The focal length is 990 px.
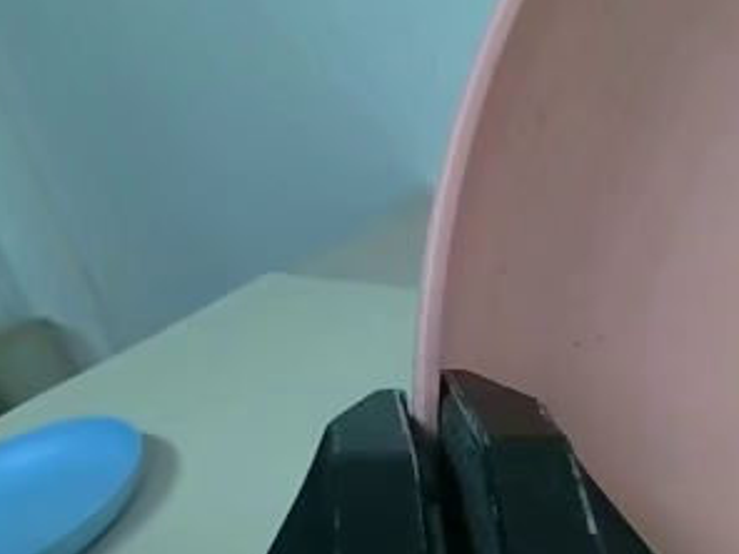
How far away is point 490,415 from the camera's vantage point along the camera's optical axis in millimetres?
81

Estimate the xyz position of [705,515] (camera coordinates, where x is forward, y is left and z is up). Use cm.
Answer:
(10.9, -3.7, -2.7)

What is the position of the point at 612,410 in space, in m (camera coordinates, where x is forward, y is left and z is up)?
(0.110, -0.027, -0.015)

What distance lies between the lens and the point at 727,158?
0.392ft

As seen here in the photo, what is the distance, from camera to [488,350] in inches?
4.03

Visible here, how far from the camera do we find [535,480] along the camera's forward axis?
2.86 inches

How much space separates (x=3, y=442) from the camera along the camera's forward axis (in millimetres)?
650

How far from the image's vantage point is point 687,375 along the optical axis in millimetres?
113

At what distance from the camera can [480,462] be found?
0.247 feet

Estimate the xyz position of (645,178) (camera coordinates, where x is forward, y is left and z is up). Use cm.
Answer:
(11.6, -3.2, 1.1)

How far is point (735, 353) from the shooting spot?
115mm

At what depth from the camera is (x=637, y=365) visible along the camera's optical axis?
0.11m
